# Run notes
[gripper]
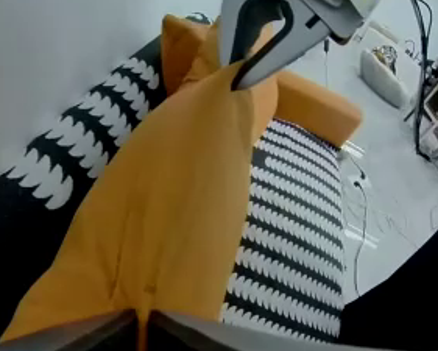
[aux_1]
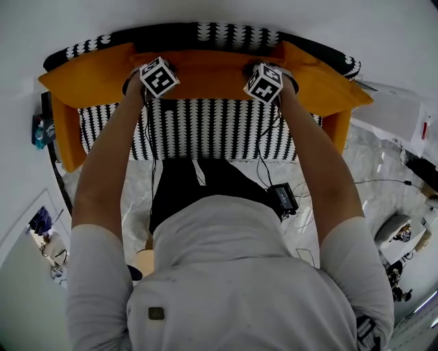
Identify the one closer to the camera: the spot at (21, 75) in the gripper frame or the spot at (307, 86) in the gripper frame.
the spot at (21, 75) in the gripper frame
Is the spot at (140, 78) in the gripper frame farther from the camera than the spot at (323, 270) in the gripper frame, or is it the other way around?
the spot at (323, 270) in the gripper frame
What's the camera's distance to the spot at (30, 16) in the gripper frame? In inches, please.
~6.4 inches
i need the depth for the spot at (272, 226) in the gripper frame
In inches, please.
~24.0 inches
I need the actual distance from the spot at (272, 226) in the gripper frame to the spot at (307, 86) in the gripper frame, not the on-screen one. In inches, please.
~21.9 inches
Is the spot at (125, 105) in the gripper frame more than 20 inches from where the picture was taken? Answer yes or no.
no
